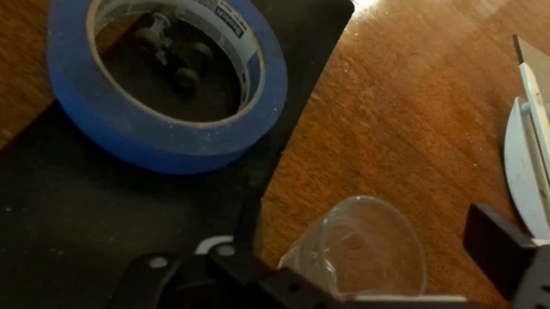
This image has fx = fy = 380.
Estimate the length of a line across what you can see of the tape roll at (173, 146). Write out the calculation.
Actual span ≈ 10.7 cm
Edges: (51, 80), (286, 80)
Span in the image = 286 - 51 = 235 px
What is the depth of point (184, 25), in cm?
20.6
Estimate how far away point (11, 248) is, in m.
0.133
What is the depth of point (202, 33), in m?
0.211
